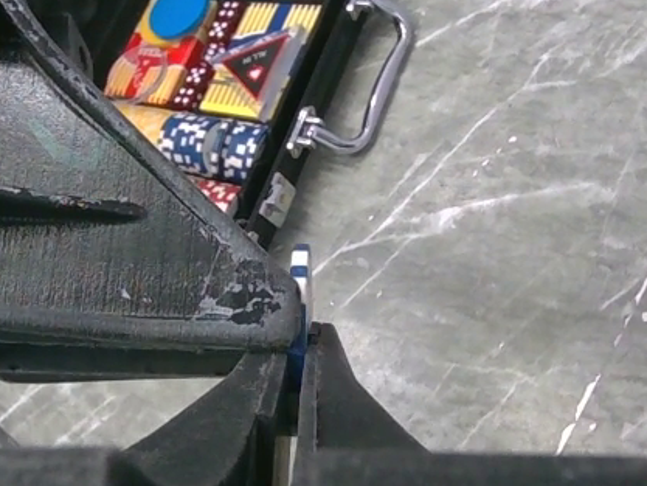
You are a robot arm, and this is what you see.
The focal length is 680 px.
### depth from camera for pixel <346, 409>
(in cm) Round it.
That's 9 cm.

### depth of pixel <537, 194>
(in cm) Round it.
Roughly 38 cm.

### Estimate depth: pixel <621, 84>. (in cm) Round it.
The depth is 38 cm.

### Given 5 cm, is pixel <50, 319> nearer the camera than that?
No

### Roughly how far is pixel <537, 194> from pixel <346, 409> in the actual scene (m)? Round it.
About 0.31 m.

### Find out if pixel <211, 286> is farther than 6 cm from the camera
Yes

